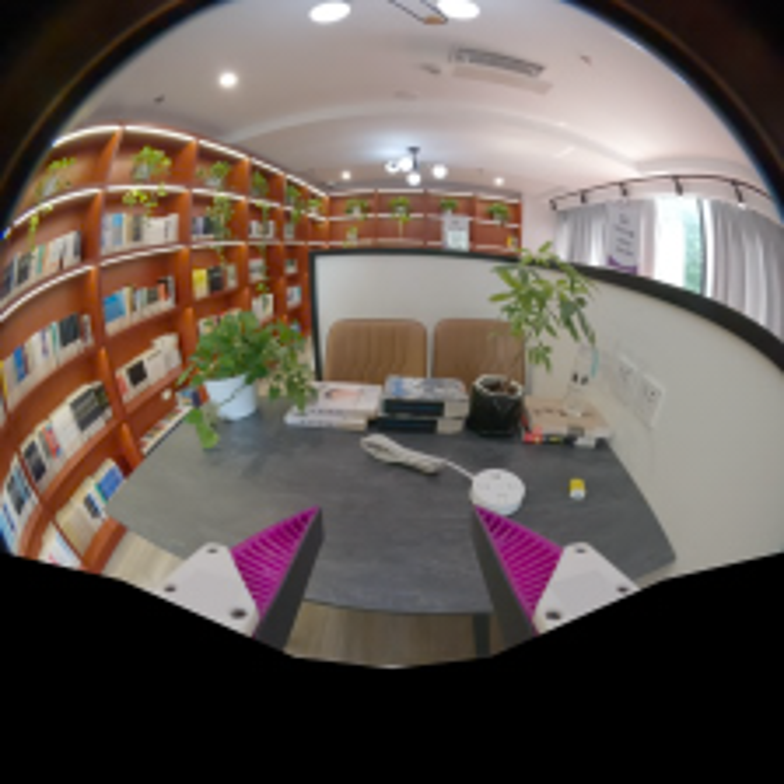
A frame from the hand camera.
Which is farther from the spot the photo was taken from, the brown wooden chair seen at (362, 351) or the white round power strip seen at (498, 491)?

The brown wooden chair

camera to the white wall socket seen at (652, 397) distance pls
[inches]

About 18.7 inches

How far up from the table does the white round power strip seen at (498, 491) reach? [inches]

About 1.3 inches

